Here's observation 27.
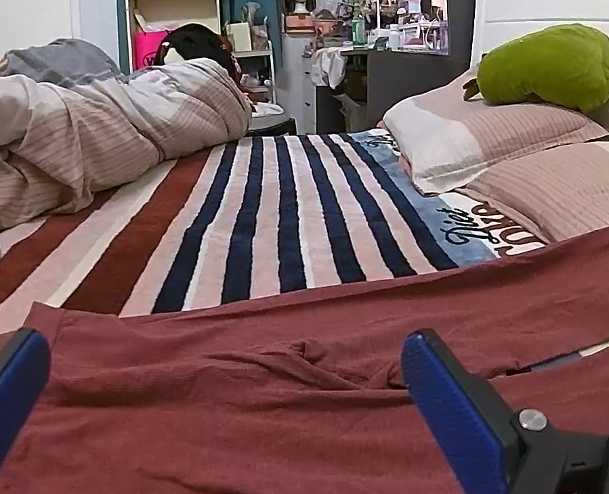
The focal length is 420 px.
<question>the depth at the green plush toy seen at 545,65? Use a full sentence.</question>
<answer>The camera sees the green plush toy seen at 545,65 at a depth of 71.0 cm.</answer>
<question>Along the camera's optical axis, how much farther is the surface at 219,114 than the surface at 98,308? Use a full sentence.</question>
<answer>Measured from the camera, the surface at 219,114 sits behind the surface at 98,308 by 63.3 cm.</answer>
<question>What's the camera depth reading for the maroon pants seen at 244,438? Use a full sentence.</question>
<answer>Measured from the camera, the maroon pants seen at 244,438 are 26.3 cm away.</answer>
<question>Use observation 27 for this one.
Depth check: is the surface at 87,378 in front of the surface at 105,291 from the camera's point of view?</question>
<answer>Yes.</answer>
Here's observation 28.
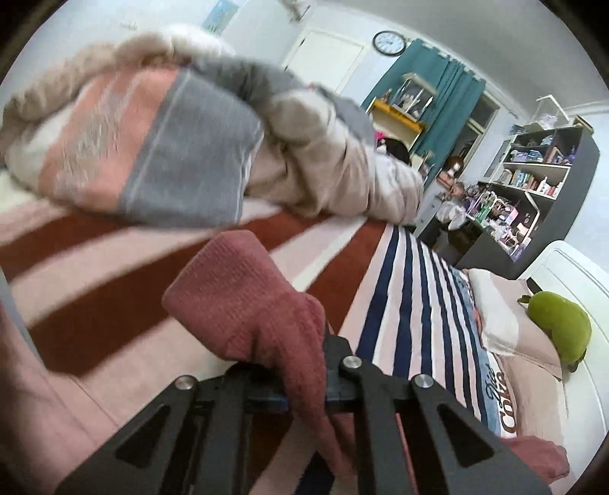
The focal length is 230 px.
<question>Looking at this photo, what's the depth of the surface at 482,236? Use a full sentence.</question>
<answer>The surface at 482,236 lies at roughly 102.8 cm from the camera.</answer>
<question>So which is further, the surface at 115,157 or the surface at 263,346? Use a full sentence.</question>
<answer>Of the surface at 115,157 and the surface at 263,346, the one farther from the camera is the surface at 115,157.</answer>
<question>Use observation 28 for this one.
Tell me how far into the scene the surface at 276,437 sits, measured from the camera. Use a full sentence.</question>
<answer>The surface at 276,437 is at a depth of 15.5 cm.</answer>
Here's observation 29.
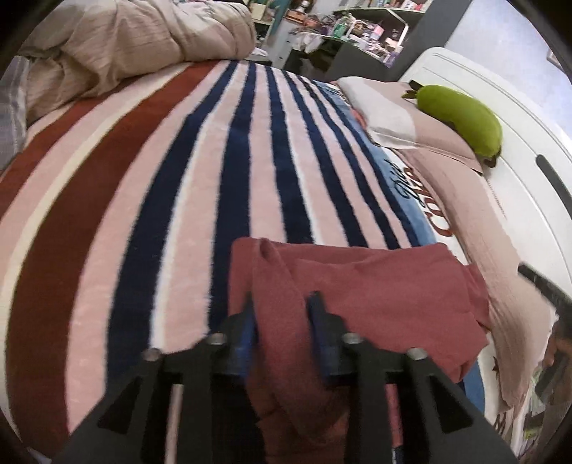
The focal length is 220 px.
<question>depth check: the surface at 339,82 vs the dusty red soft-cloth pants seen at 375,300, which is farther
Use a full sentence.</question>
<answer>When the surface at 339,82 and the dusty red soft-cloth pants seen at 375,300 are compared by camera distance, the farther is the surface at 339,82.</answer>
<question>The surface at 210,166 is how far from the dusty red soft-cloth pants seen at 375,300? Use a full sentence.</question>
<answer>The distance of the dusty red soft-cloth pants seen at 375,300 from the surface at 210,166 is about 21.2 cm.</answer>
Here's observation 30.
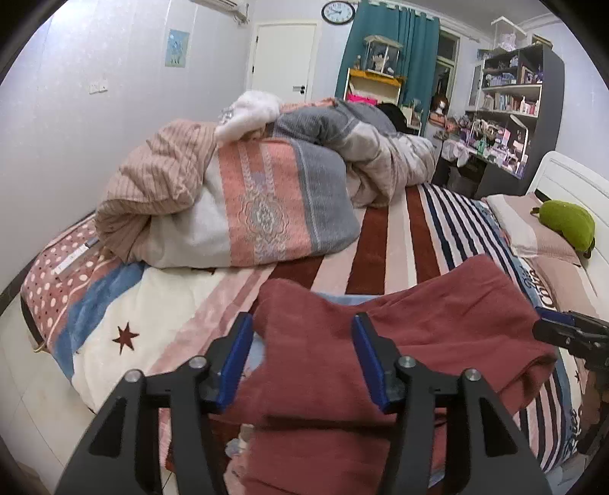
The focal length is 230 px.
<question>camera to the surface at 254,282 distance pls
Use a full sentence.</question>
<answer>The camera depth at the surface at 254,282 is 38.9 cm.</answer>
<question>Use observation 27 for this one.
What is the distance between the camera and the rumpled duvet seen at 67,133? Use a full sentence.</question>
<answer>The camera sees the rumpled duvet seen at 67,133 at a depth of 59.8 cm.</answer>
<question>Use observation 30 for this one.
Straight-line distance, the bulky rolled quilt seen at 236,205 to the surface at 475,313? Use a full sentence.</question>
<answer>The 3D distance between the bulky rolled quilt seen at 236,205 and the surface at 475,313 comes to 38.7 cm.</answer>
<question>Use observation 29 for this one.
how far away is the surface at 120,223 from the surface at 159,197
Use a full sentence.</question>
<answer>Going straight from the surface at 159,197 to the surface at 120,223 covers 4.7 cm.</answer>
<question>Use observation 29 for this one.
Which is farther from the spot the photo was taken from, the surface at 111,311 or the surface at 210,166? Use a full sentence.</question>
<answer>Of the surface at 111,311 and the surface at 210,166, the one sitting further away is the surface at 210,166.</answer>
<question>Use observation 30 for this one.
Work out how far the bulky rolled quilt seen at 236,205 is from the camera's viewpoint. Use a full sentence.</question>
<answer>Along the camera's viewing axis, the bulky rolled quilt seen at 236,205 is 39.6 cm out.</answer>
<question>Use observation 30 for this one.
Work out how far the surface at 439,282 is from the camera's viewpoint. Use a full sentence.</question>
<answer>Looking through the camera, the surface at 439,282 is about 20.1 cm away.</answer>
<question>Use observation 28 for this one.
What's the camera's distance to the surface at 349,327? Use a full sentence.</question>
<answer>Judging by eye, the surface at 349,327 is 32.5 cm from the camera.</answer>
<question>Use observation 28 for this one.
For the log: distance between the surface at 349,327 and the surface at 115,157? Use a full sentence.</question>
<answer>Taking depth into account, the surface at 349,327 and the surface at 115,157 are 40.9 cm apart.</answer>
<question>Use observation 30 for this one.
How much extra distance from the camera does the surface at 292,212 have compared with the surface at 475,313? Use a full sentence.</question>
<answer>Taking the surface at 475,313 as the reference, the surface at 292,212 is farther away by 27.7 cm.</answer>
